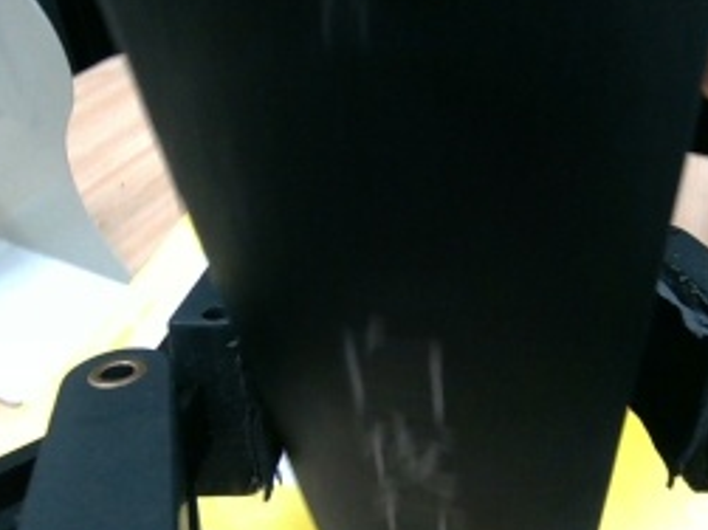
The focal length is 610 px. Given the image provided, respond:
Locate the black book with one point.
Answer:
[421, 221]

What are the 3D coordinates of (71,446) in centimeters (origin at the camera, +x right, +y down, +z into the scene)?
(-2.9, 1.9, 6.5)

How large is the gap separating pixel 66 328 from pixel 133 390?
282 mm

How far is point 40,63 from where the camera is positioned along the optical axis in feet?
0.883

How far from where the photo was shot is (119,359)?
7.9cm

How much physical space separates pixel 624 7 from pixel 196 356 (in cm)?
6.1

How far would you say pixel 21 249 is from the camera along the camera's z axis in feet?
1.245

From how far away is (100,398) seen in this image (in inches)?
2.83

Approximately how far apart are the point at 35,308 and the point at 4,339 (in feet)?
0.077

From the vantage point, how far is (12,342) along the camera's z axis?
0.322 m

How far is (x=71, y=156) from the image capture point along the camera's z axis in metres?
0.468

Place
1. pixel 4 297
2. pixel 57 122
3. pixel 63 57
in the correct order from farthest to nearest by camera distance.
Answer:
pixel 4 297, pixel 57 122, pixel 63 57

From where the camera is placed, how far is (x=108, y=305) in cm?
33.9

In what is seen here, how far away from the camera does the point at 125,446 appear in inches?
2.54

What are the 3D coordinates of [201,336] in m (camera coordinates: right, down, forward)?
(-0.019, 0.009, 0.079)

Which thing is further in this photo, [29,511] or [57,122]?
[57,122]

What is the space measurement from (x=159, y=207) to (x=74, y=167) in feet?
0.293

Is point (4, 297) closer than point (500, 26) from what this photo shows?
No
